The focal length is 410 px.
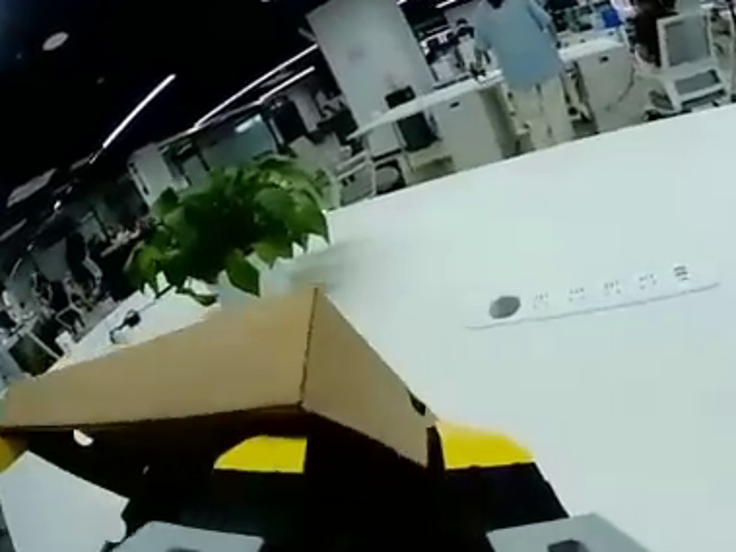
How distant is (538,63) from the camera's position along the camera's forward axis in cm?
215.6

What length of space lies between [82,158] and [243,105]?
2756mm

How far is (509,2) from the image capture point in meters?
1.975

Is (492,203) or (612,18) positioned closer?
(492,203)

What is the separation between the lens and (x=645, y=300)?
0.349 m

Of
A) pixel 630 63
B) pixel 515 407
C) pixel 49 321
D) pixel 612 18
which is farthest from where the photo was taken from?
pixel 49 321

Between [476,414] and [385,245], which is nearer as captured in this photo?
[476,414]

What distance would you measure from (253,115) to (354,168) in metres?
2.466

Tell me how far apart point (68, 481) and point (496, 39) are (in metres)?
2.804

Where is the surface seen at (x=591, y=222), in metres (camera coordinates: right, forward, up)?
(0.319, 0.521, 0.072)

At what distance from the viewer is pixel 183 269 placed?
622 millimetres

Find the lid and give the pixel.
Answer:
(234,370)

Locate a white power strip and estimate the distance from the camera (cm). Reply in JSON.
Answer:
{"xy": [593, 296], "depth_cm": 39.8}

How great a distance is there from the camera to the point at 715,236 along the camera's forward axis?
354mm

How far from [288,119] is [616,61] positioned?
4.656 meters

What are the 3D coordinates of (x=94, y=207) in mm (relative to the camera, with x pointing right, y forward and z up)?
(-4265, 5285, 1002)

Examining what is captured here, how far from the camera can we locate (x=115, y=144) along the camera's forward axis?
209.73 inches

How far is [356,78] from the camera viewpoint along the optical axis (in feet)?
17.233

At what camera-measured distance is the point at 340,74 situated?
5.305 meters
